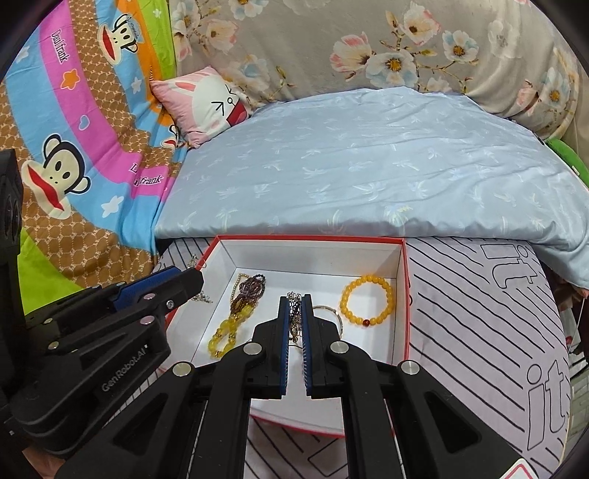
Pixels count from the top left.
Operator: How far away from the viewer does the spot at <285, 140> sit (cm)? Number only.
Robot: 55
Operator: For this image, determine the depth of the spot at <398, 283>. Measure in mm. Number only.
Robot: 227
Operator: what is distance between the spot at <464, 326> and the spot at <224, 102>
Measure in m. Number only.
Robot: 1.00
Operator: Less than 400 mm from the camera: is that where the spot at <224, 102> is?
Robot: No
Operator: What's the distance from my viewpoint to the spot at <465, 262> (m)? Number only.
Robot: 0.24
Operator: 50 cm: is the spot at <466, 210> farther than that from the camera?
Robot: No
